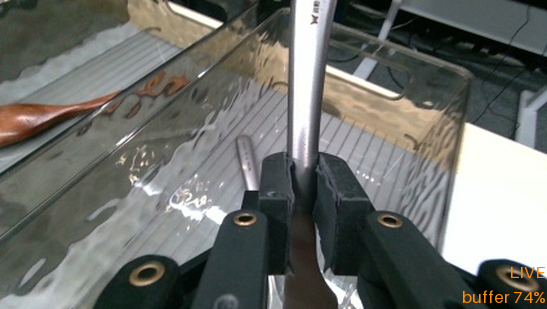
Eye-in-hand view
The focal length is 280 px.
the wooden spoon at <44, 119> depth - 0.224 metres.
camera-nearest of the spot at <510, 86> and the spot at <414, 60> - The spot at <414, 60>.
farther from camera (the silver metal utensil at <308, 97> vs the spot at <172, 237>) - The spot at <172, 237>.
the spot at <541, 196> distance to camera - 0.228 metres.
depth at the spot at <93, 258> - 0.175 metres.
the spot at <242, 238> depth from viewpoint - 0.061 metres.
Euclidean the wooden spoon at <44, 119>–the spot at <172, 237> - 0.149 metres.
